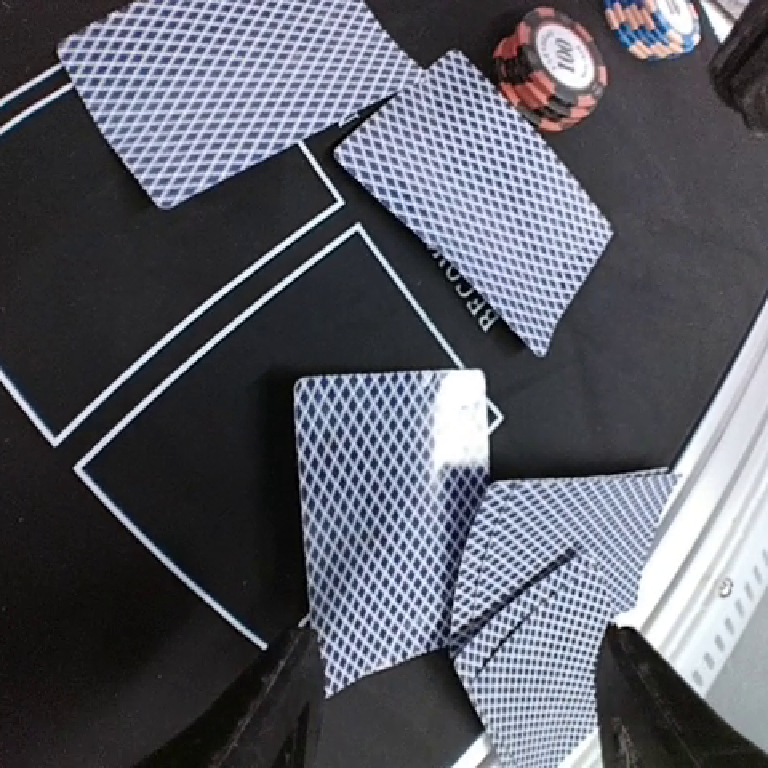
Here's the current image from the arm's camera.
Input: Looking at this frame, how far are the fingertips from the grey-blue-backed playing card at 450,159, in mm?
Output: Approx. 130 millimeters.
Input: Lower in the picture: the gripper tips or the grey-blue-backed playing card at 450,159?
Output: The gripper tips.
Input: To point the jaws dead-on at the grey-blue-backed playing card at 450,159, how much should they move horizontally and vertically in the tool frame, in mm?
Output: Left by 3 millimeters and up by 80 millimeters.
